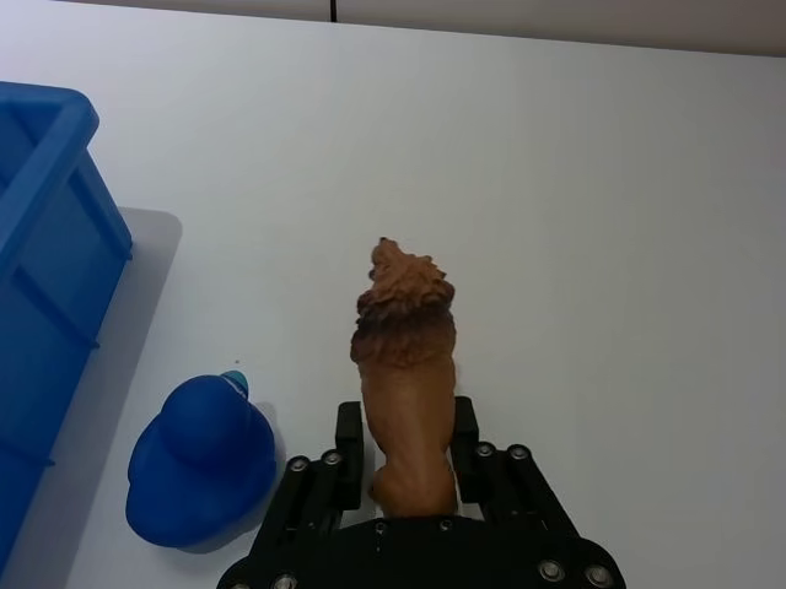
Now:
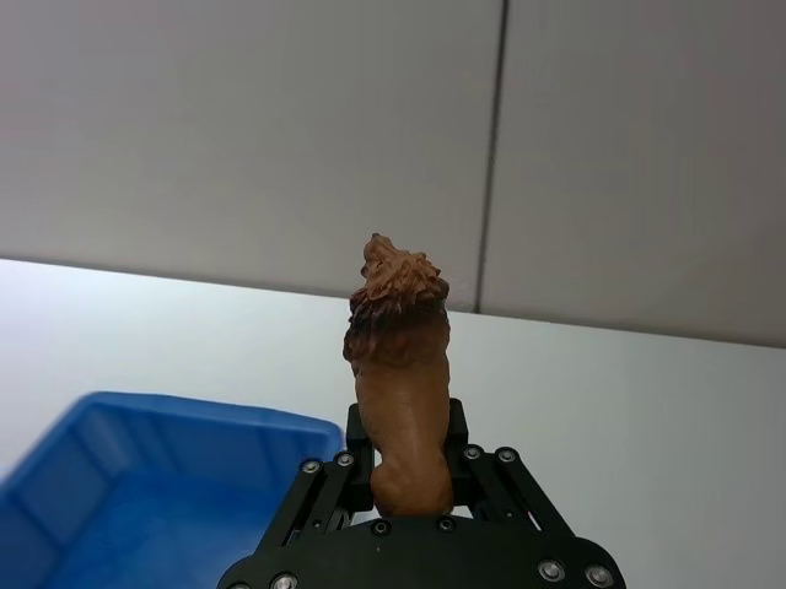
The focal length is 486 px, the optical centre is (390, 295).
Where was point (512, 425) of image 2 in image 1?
[375, 136]
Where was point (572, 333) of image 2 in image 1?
[453, 39]
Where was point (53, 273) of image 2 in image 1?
out of view
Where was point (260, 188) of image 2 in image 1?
out of view
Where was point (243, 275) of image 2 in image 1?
out of view
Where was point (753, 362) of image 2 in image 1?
[654, 64]
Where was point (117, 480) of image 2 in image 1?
out of view
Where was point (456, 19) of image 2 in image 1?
out of view
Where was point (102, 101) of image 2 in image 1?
out of view
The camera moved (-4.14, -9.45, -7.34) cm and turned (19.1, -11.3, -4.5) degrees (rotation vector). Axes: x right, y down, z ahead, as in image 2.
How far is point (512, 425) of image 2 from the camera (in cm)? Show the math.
Same point in image 1: (375, 136)
Lens distortion: small
Corrected for the turn = (375, 136) rotated by (-19.1, 11.3, 4.5) degrees = (477, 306)
Shift in y = 306 - 425 = -119 px
Pixels from centre = 306 - 295 = 11 px
Depth = (focal length · move down - pixels from centre · move ahead) / shift = (486 · (-9.45) - 11 · (-7.34)) / (-119) = (-4592.7 - (-80.74)) / (-119) = -4511.96 / (-119) = 37.9 cm
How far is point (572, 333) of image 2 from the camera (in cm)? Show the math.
Same point in image 1: (453, 39)
Lens distortion: small
Corrected for the turn = (453, 39) rotated by (-19.1, 11.3, 4.5) degrees = (556, 223)
Shift in y = 223 - 333 = -110 px
Pixels from centre = 223 - 295 = -72 px
Depth = (focal length · move down - pixels from centre · move ahead) / shift = (486 · (-9.45) - (-72) · (-7.34)) / (-110) = (-4592.7 - 528.48) / (-110) = -5121.18 / (-110) = 46.6 cm
